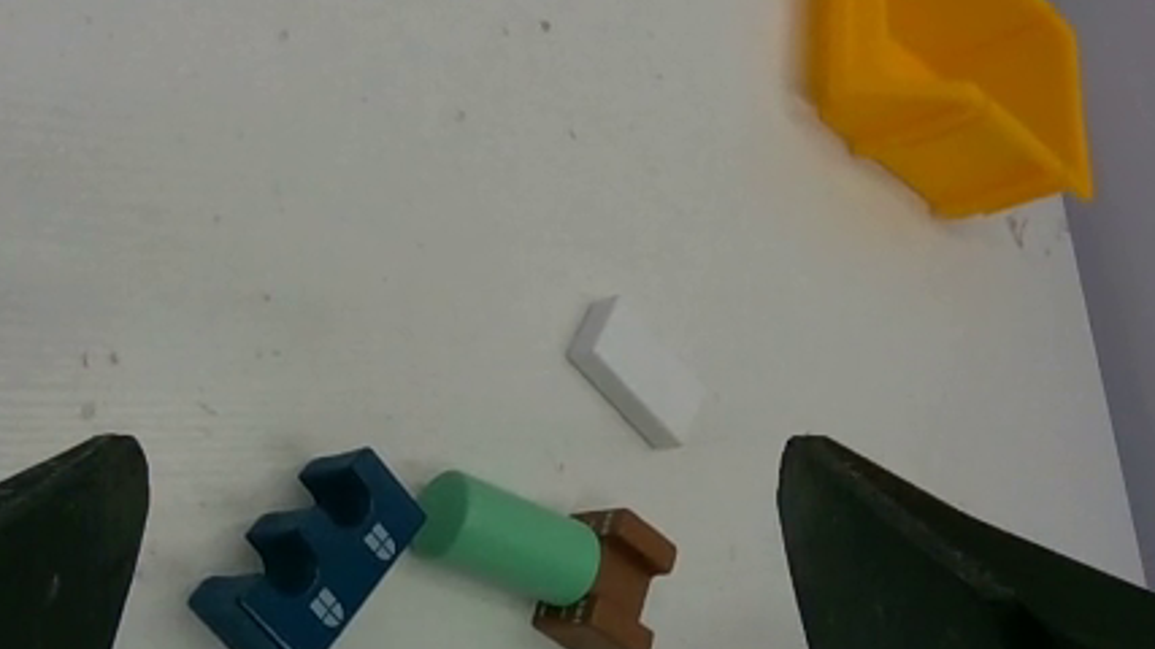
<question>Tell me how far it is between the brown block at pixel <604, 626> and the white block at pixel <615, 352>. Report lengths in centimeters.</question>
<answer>10.7 centimeters.</answer>
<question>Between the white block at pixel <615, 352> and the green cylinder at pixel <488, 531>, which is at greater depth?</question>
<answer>The white block.</answer>
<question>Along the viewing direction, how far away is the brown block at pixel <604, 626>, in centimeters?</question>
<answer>34.8 centimeters.</answer>
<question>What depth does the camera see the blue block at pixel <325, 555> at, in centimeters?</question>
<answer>28.3 centimeters.</answer>
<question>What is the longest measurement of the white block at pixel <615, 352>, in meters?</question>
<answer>0.063 meters.</answer>
